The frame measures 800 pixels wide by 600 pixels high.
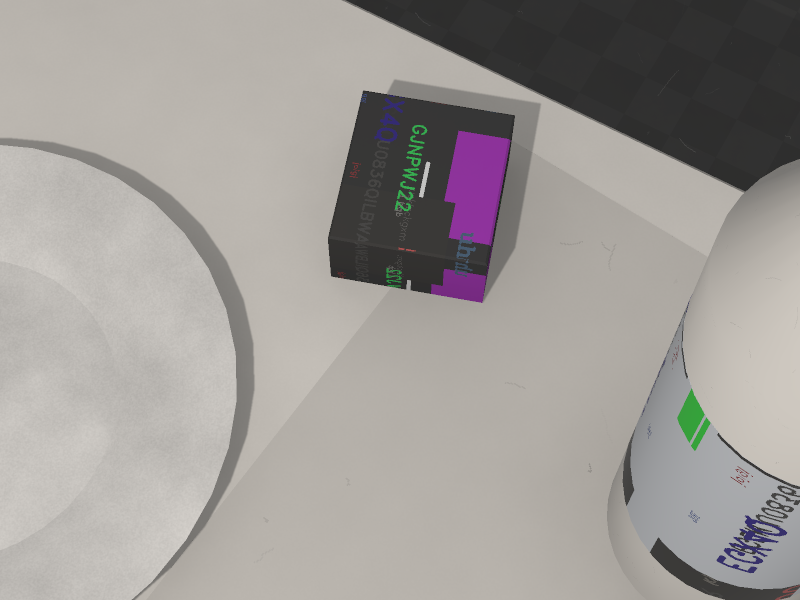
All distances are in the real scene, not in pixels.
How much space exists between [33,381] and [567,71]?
3.100 ft

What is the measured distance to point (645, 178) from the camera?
576 mm

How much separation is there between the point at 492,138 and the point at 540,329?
2.83 inches

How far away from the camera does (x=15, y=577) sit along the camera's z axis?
0.499 metres

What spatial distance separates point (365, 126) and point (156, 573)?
176 mm

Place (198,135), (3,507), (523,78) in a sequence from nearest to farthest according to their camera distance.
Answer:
(3,507)
(198,135)
(523,78)

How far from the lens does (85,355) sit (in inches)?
21.21

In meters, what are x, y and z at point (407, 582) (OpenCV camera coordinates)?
(0.003, 0.096, 0.508)

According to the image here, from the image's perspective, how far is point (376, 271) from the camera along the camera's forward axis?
545mm

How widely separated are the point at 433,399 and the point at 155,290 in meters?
0.108

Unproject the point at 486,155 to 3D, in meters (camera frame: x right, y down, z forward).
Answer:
(0.031, -0.052, 0.542)

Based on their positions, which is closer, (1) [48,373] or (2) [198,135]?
(1) [48,373]

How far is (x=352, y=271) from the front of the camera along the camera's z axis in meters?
0.549

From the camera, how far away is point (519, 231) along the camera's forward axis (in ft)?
1.855

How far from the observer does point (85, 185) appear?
55.7 cm

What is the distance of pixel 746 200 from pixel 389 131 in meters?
0.214

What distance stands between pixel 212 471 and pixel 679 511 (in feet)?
0.542

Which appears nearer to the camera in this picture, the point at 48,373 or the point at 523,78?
the point at 48,373

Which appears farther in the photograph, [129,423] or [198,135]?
[198,135]

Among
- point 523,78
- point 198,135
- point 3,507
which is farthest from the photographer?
point 523,78

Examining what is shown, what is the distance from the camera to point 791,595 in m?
0.464

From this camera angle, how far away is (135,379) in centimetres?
53.2

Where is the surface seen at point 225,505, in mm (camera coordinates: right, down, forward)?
(-61, 71, 520)
